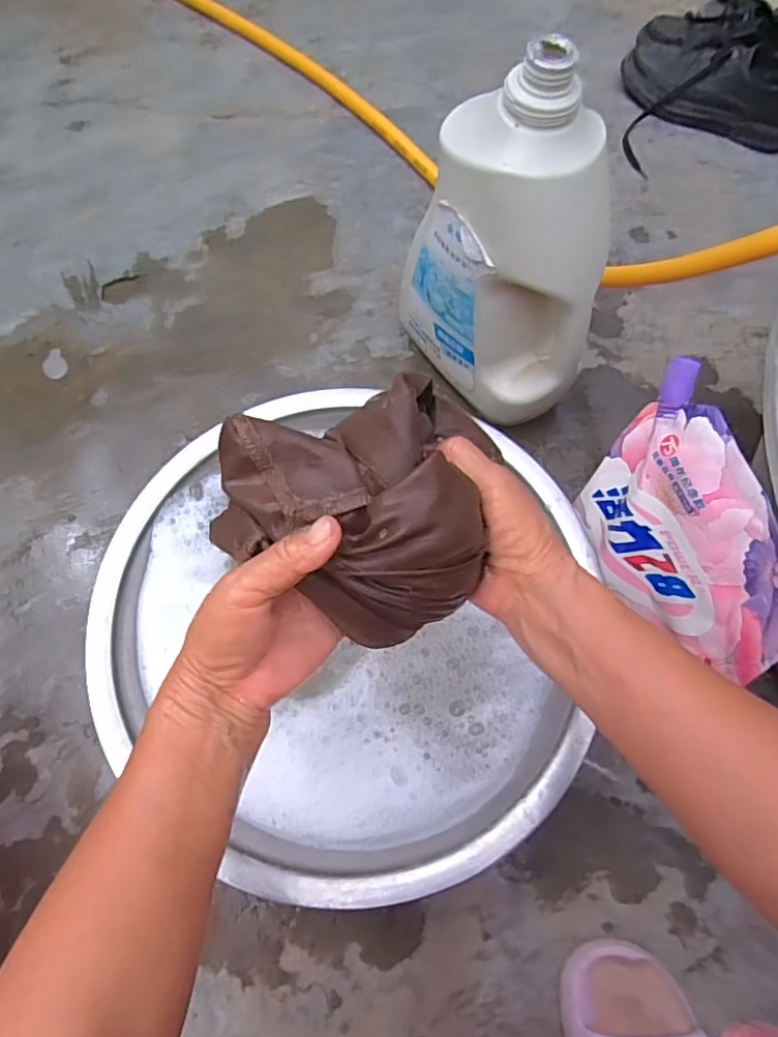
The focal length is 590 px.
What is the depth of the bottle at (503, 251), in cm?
54.8
